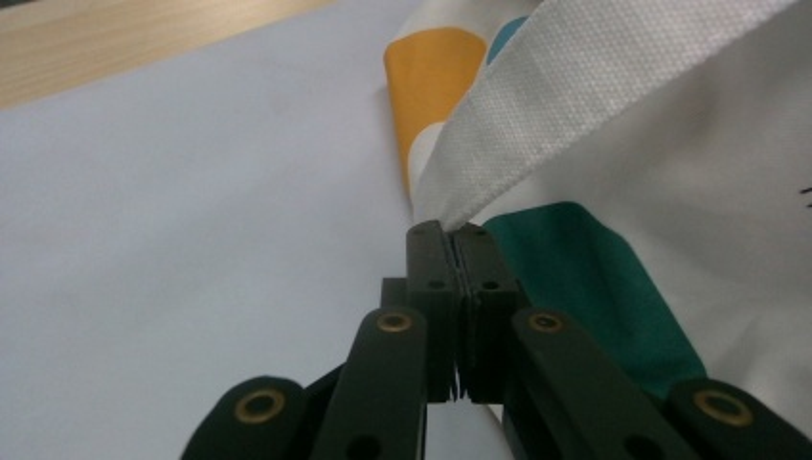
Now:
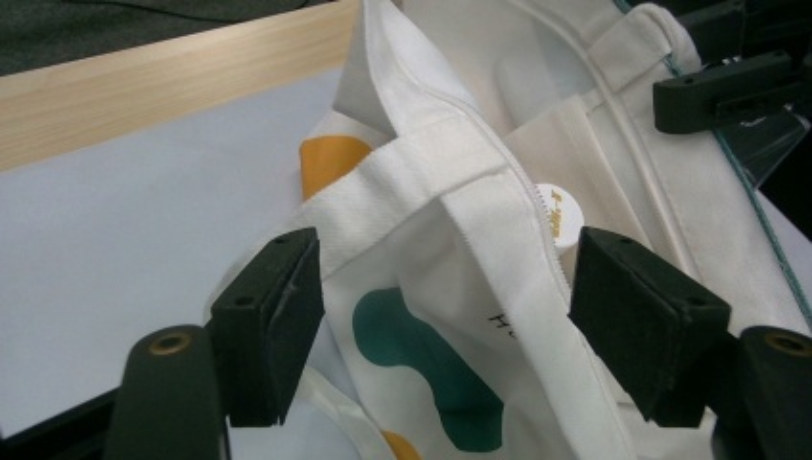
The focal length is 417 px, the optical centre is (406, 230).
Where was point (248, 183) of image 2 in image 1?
[320, 105]
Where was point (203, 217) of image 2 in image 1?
[273, 145]
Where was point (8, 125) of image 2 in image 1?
[50, 52]
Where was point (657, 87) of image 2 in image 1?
moved
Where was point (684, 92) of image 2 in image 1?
moved
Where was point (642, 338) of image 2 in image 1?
on the gripper
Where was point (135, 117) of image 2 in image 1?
[186, 41]
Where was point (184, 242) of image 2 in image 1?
[253, 173]
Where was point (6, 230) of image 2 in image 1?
[54, 162]
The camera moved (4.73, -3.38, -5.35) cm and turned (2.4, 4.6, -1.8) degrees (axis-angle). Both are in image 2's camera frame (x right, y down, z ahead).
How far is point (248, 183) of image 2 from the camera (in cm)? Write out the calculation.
In image 1: (320, 105)
Lens distortion: small
Corrected for the turn = (320, 105) rotated by (-2.4, -4.6, 1.8) degrees = (289, 118)
Parallax in y = 118 − 183 = -65 px
Pixels from centre = 118 − 230 = -112 px
Depth = (focal length × move down − pixels from centre × move ahead) ÷ parallax = (417 × (-3.38) − (-112) × (-5.35)) ÷ (-65) = (-1409.46 − 599.2) ÷ (-65) = -2008.66 ÷ (-65) = 30.9 cm
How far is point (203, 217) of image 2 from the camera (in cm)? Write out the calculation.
In image 1: (273, 145)
Lens distortion: small
Corrected for the turn = (273, 145) rotated by (-2.4, -4.6, 1.8) degrees = (239, 156)
Parallax in y = 156 − 217 = -61 px
Pixels from centre = 156 − 230 = -74 px
Depth = (focal length × move down − pixels from centre × move ahead) ÷ parallax = (417 × (-3.38) − (-74) × (-5.35)) ÷ (-61) = (-1409.46 − 395.9) ÷ (-61) = -1805.36 ÷ (-61) = 29.6 cm
